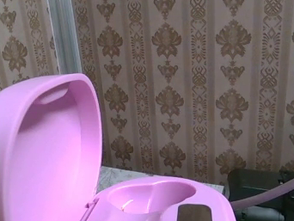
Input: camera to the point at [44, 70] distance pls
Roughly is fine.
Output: About 794 millimeters
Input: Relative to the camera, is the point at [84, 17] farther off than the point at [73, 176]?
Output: Yep
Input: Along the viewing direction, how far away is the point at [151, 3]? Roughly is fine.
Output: About 720 millimeters
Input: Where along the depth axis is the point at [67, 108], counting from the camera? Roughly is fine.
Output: About 98 millimeters
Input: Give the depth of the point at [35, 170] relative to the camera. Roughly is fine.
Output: About 80 millimeters
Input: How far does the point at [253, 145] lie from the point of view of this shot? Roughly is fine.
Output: About 711 millimeters
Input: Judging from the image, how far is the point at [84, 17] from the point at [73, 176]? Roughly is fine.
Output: About 753 millimeters
